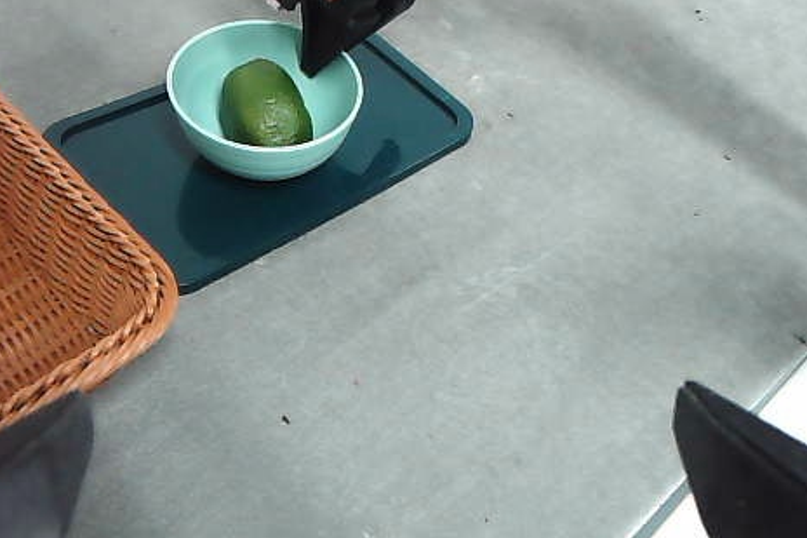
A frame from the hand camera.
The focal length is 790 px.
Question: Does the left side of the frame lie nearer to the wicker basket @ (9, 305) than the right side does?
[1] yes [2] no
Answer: 1

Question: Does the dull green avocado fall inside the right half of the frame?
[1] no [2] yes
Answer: 1

